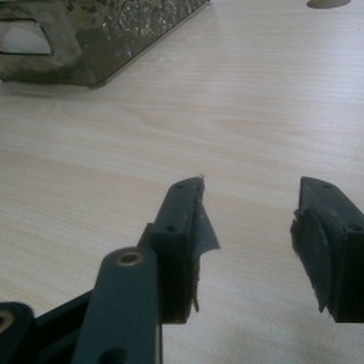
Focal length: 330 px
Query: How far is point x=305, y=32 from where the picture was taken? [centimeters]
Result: ~31 centimeters
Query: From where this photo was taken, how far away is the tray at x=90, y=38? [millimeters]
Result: ~289 millimeters
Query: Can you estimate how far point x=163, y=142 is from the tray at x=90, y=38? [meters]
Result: ~0.13 meters
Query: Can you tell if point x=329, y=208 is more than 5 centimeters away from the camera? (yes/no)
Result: yes
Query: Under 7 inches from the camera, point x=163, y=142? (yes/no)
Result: no
